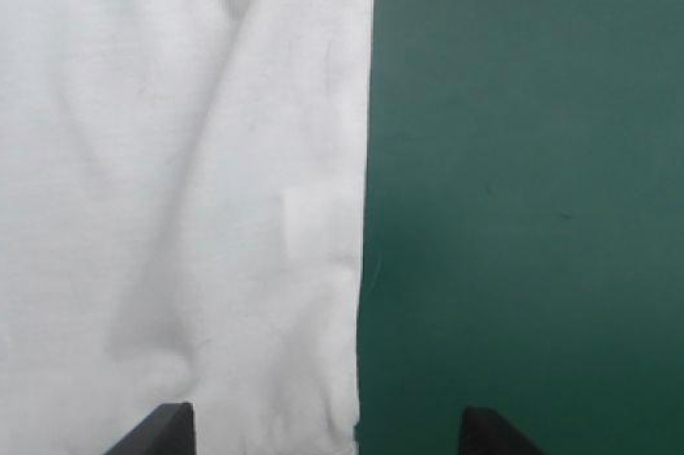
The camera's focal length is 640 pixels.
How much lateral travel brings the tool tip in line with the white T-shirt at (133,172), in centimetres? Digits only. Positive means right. -5.4
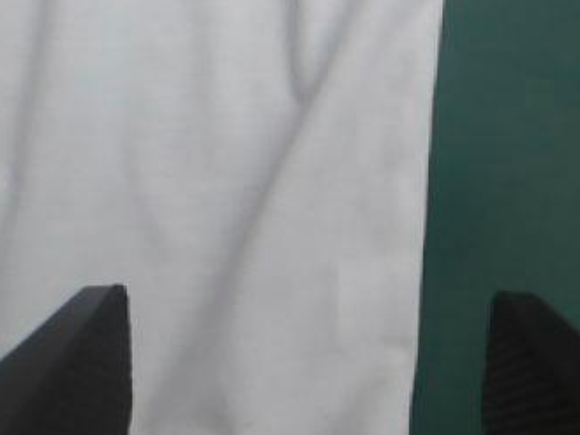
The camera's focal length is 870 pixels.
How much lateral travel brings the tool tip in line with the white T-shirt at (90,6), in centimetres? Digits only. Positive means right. -6.1
